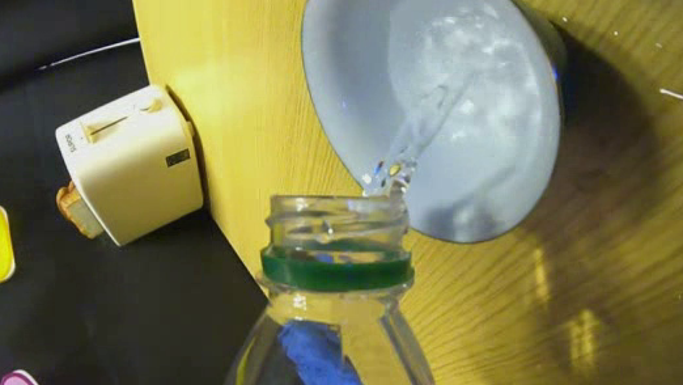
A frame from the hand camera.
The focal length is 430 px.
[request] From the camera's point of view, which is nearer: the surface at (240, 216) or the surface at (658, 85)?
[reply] The surface at (658, 85)
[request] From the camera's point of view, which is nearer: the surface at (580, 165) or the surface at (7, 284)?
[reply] The surface at (580, 165)
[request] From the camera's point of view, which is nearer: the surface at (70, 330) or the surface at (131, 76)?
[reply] The surface at (70, 330)
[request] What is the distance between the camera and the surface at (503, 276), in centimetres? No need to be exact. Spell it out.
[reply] Sixteen centimetres
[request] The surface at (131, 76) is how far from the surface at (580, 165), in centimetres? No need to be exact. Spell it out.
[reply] Eighty-six centimetres
